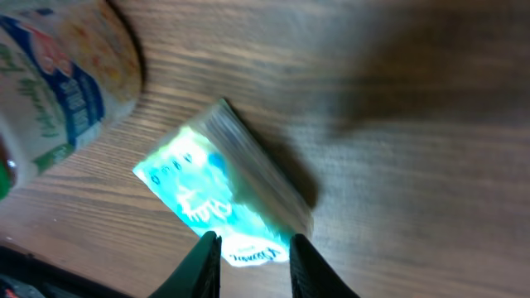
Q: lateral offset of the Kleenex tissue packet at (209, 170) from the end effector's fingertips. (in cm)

Left: 2.1 cm

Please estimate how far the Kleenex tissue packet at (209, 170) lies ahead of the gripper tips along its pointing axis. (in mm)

20 mm

